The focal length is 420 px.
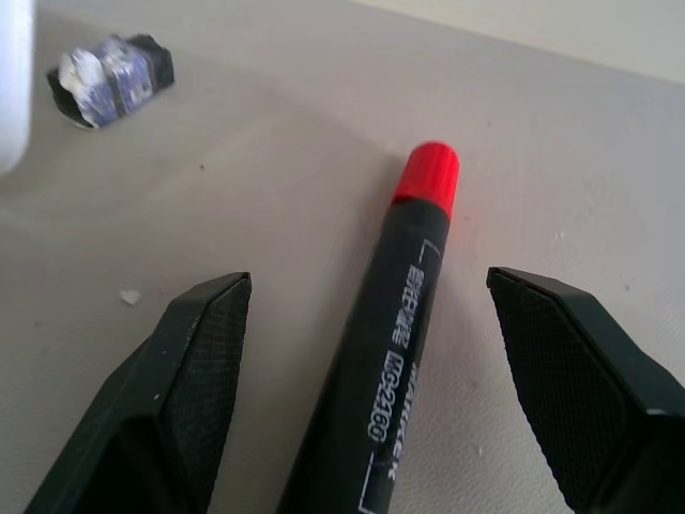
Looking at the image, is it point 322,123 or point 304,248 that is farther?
point 322,123

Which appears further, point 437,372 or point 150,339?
point 437,372

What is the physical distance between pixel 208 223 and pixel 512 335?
0.087 metres

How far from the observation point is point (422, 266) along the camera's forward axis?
103 millimetres

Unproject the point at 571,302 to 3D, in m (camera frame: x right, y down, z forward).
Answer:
(0.041, 0.008, 0.073)

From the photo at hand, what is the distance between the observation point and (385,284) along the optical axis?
0.100m

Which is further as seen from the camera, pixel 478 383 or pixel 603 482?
pixel 478 383

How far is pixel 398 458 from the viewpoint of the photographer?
0.081m

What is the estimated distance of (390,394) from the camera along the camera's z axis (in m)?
0.084

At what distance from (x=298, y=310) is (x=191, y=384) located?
0.155ft

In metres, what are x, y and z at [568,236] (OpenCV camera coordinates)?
(0.075, -0.007, 0.135)

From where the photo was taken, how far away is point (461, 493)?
0.282 feet

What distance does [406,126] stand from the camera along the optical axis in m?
0.164

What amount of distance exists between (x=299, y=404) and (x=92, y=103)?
107mm

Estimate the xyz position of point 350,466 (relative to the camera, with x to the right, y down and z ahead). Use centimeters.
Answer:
(0.2, 3.8, 7.5)

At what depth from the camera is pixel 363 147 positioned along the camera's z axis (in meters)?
0.154

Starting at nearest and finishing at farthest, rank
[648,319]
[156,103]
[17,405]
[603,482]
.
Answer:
[603,482]
[17,405]
[648,319]
[156,103]

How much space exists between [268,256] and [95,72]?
0.075 m

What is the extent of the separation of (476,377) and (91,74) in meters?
0.135

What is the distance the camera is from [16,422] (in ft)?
0.275

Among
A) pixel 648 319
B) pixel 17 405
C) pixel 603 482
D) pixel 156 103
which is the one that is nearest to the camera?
pixel 603 482

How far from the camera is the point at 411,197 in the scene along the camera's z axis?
11.8 centimetres
